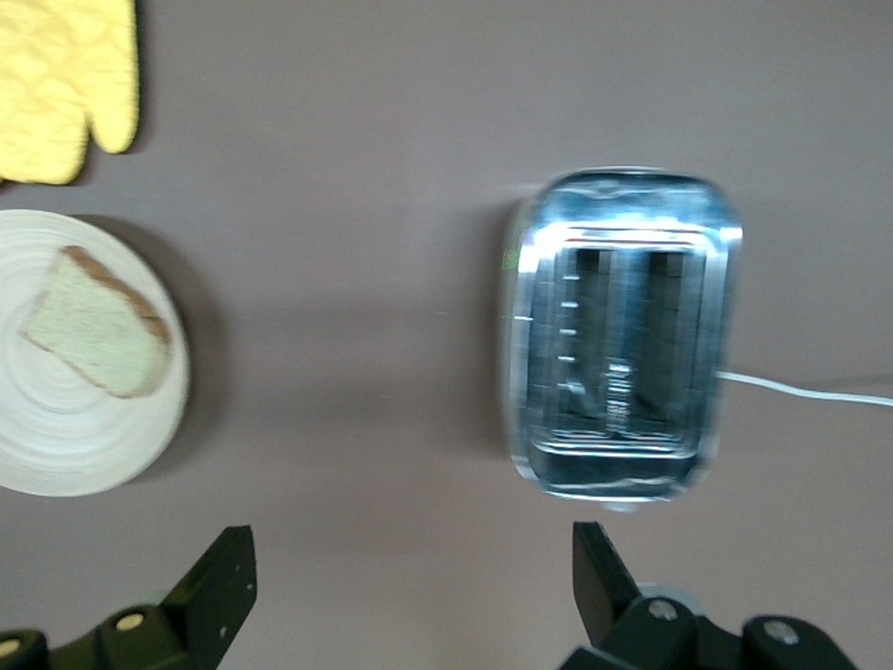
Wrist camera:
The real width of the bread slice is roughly 145mm.
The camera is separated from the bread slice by 553mm.
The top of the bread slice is 33mm above the table.
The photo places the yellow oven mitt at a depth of 522mm.
